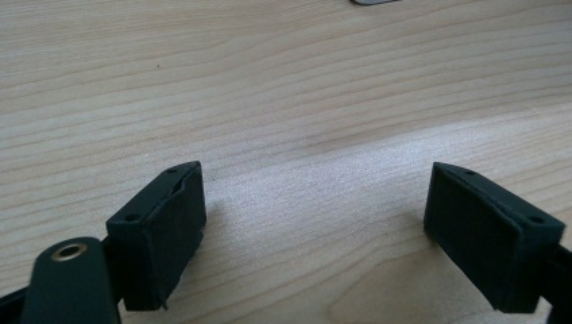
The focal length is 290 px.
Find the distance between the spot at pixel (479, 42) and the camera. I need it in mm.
149 mm

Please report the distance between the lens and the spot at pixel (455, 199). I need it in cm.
7.9 cm

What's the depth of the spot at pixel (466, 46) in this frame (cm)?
14.8 cm

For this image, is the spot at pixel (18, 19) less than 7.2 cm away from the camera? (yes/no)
no

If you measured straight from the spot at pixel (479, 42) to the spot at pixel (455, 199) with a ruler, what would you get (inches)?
4.5 in

